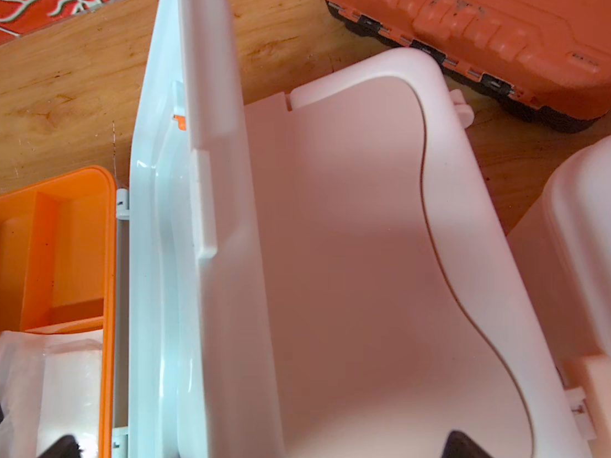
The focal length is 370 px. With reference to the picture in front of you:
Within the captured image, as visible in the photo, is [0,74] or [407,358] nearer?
[407,358]

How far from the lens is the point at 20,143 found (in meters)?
0.487

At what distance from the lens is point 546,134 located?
1.093 feet

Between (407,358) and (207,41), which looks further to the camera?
(407,358)

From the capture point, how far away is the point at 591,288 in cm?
16.4

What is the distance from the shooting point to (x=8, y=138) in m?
0.496

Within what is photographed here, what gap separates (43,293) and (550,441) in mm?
318

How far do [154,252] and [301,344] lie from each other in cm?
11.7

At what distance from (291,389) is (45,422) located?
178 mm

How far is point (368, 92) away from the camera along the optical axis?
0.202 metres

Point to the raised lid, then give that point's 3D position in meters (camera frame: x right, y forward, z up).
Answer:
(198, 264), at (-0.031, 0.103, -0.009)

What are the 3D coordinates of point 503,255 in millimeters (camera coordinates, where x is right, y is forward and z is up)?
(81, 165, -11)

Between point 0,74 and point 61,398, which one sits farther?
point 0,74

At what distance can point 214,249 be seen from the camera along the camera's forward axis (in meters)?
0.105

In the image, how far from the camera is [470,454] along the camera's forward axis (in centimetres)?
8.8

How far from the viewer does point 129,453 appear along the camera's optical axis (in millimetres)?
200

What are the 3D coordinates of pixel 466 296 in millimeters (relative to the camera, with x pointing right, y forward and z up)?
(65, 162, -26)

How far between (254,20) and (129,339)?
379mm
